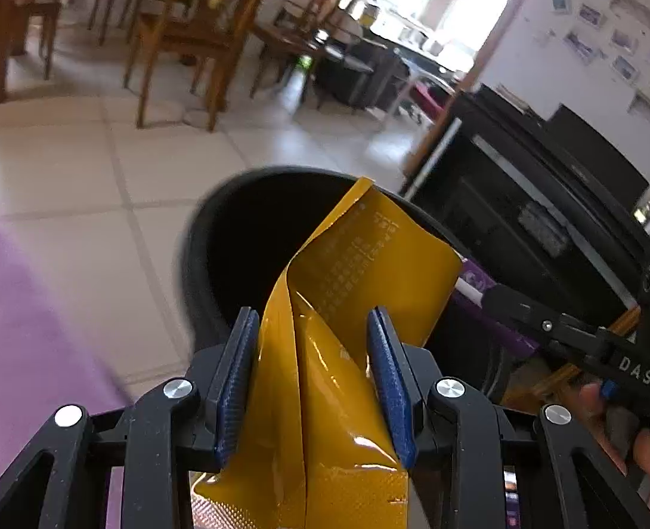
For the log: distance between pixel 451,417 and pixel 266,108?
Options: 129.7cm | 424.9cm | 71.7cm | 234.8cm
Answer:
234.8cm
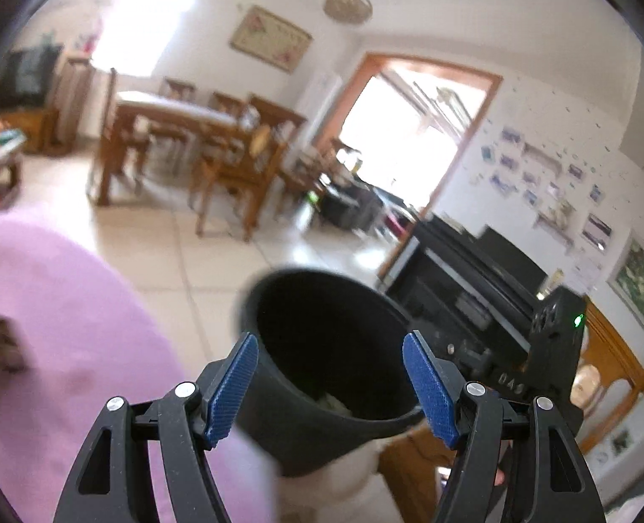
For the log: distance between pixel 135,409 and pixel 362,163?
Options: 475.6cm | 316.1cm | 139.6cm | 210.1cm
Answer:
316.1cm
